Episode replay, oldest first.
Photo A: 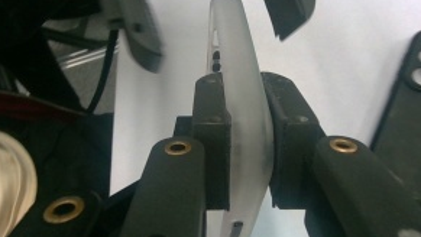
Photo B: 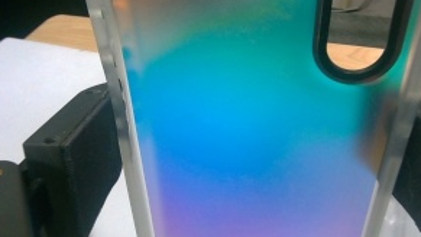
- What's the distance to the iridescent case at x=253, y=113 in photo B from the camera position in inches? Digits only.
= 3.0
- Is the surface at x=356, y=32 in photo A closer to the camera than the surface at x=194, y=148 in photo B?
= No.
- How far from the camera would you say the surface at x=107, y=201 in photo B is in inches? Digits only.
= 12.1
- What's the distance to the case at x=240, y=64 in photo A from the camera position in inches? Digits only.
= 4.0
